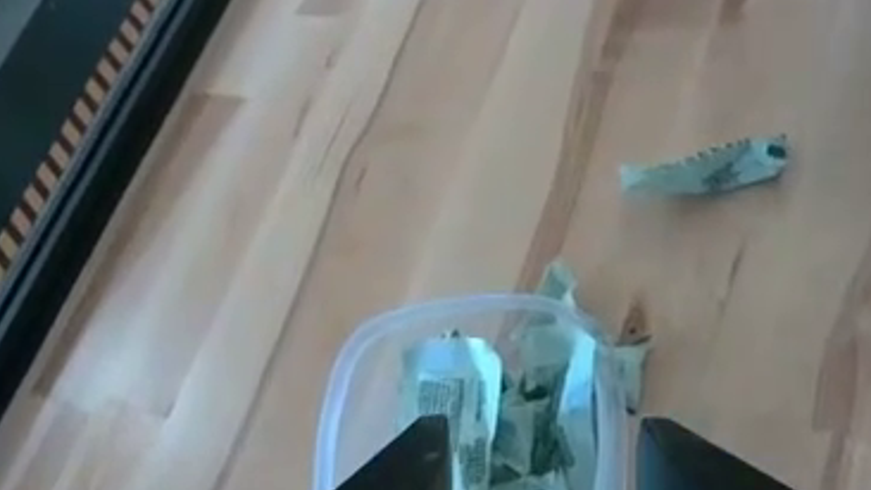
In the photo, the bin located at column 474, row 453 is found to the left of the gripper.
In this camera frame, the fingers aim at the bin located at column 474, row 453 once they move down.
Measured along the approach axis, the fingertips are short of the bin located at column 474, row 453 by 9 cm.
